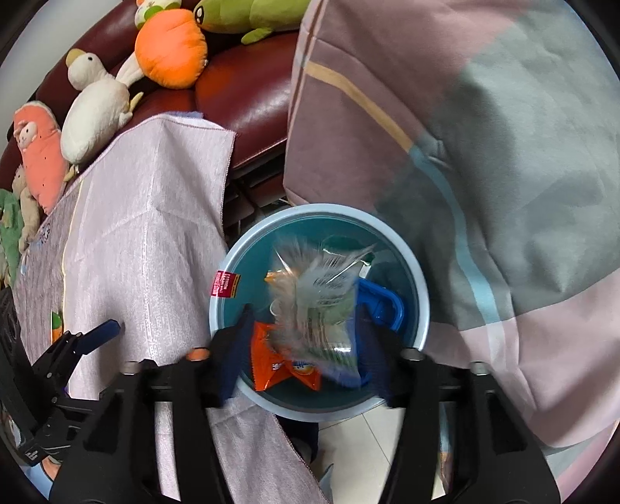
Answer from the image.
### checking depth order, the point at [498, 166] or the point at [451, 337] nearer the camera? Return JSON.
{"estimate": "point at [498, 166]"}

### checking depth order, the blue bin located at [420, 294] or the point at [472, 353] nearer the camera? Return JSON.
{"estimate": "point at [472, 353]"}

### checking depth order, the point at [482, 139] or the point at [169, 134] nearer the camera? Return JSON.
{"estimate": "point at [482, 139]"}

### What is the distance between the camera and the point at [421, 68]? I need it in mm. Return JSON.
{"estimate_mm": 103}

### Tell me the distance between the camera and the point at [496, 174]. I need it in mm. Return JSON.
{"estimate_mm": 98}

